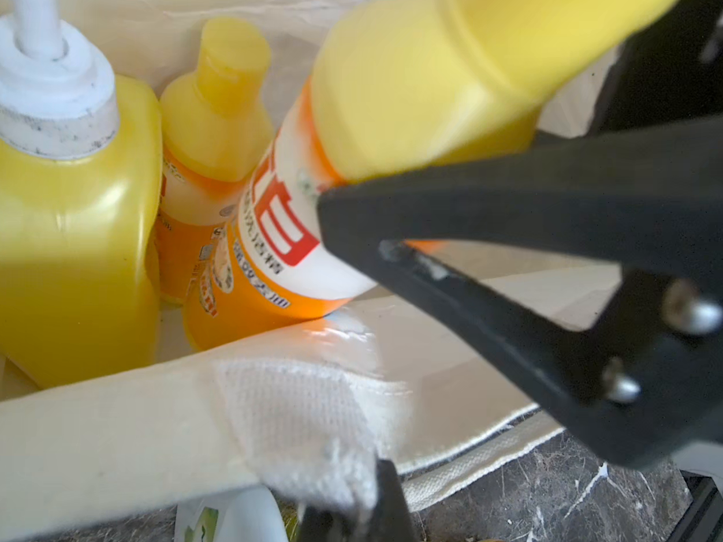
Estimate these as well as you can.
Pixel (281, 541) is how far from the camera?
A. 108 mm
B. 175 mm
B.
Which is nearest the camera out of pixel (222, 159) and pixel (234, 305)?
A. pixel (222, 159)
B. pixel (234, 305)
B.
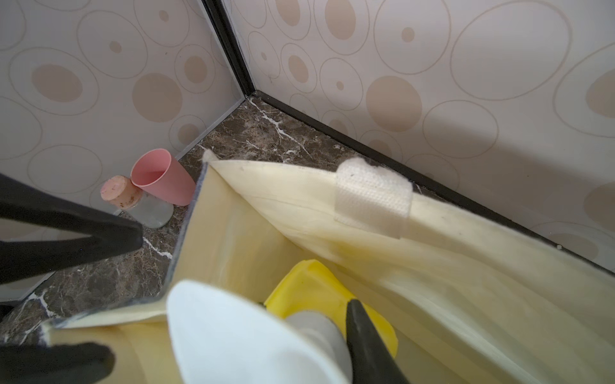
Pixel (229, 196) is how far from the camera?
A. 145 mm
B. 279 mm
A.
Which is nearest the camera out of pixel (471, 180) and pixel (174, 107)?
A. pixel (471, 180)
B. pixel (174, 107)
A.
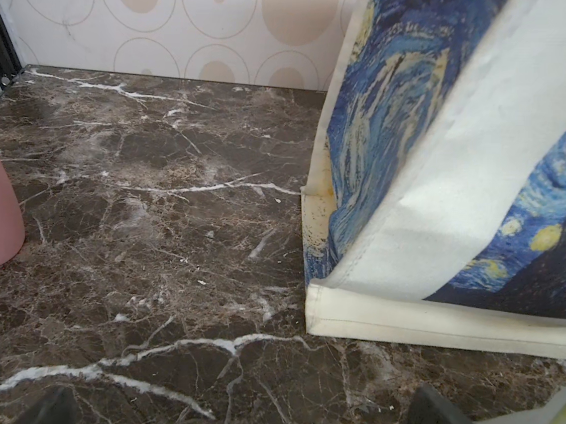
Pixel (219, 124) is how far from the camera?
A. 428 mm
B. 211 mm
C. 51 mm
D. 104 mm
A.
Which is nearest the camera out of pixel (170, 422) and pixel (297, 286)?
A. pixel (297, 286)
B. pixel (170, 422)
B.
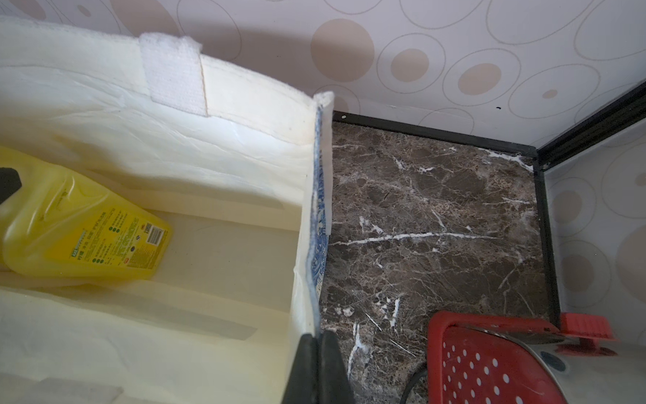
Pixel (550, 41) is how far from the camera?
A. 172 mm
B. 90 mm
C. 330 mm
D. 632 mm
C.
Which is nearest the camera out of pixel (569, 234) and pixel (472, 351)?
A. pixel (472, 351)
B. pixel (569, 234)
A.
